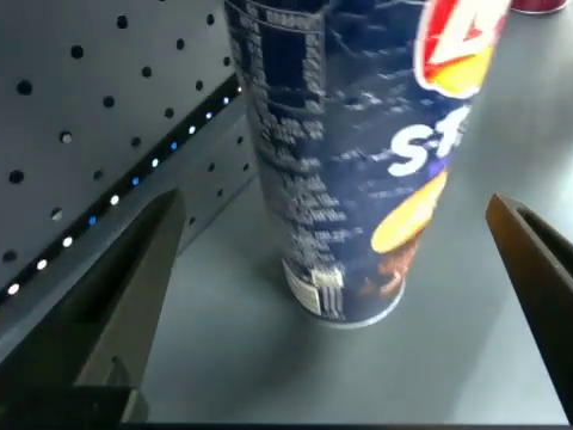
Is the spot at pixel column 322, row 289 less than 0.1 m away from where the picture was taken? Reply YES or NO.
NO
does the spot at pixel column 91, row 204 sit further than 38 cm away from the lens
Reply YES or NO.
NO
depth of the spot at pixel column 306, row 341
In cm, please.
20.3 cm
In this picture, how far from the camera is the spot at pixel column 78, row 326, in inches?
3.0 in
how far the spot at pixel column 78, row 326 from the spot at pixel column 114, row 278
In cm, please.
1.6 cm
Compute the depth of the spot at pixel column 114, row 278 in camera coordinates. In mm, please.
91 mm
